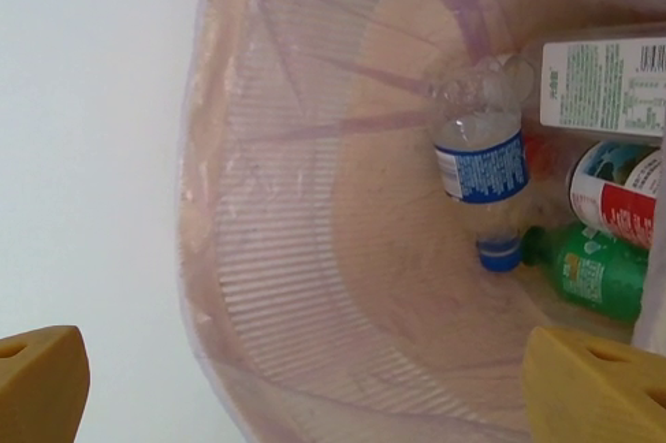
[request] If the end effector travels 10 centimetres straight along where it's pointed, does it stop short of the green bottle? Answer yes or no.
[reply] Yes.
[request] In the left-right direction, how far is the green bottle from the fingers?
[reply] Right 18.9 centimetres.
